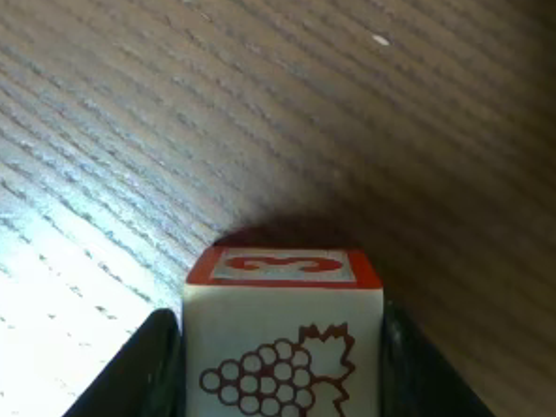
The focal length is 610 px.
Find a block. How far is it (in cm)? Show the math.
Position in the image: (280, 303)
Opposite edges: (186, 363), (378, 363)
Apparent span = 378 − 186 = 192 px
True span ≈ 2.7 cm
Depth = focal length × true span ÷ apparent span = 610 × 2.7 ÷ 192 = 8.6 cm
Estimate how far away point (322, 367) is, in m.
0.085
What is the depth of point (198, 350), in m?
0.086
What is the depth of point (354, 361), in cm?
8.5
